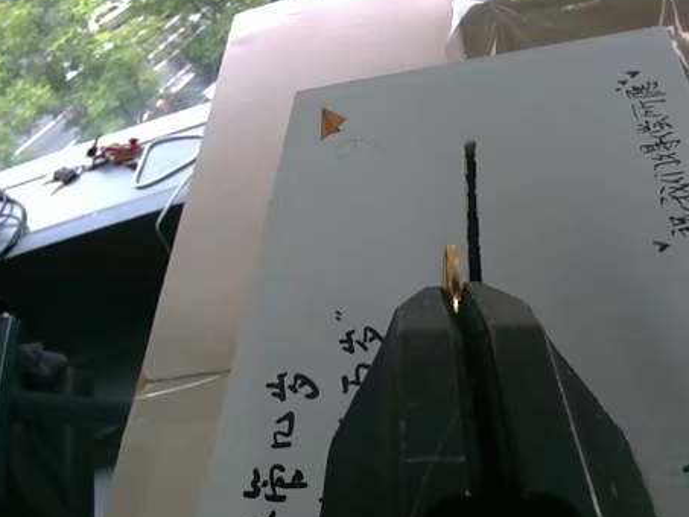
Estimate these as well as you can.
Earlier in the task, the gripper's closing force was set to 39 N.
- Tell me the distance from the viewpoint to the spot at pixel (x=598, y=225). Report lengths in cm. Round it. Tell me briefly.
- About 13cm from the camera.
- How far is the spot at pixel (x=598, y=225) located from the spot at pixel (x=297, y=168)? Report lengths in cm. Round it. Answer in a sentence.
- The distance is about 8cm.
- From where the camera sits, does the spot at pixel (x=680, y=186) lie nearer than the spot at pixel (x=411, y=126)?
- Yes.
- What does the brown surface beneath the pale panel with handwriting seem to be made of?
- Cardboard
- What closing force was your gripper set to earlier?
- My gripper's closing force was set to 39 N.
- In this picture, how far from the camera is the white box at (x=566, y=285)? Report lengths in cm. Round it. Answer in a sentence.
- That's 12cm.
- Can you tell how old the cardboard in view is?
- No, I can't tell the cardboard's age from a photo.
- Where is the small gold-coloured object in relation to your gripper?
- The small gold-coloured object is held between the tips of my gripper's jaws.
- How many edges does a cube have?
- A cube has twelve edges.
